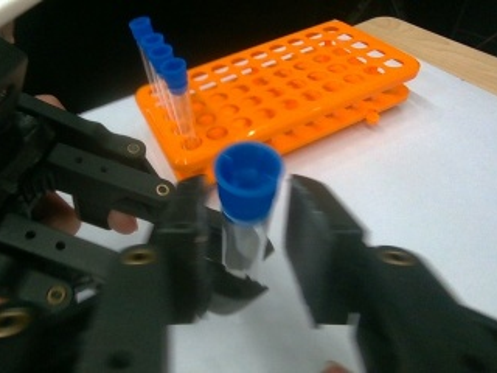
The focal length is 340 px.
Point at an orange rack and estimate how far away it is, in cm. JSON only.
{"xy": [311, 83], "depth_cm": 30.0}
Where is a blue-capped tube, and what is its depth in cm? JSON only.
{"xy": [174, 67], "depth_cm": 21.6}
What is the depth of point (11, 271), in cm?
10.4
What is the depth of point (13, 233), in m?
0.11
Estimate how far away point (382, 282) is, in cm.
6.0
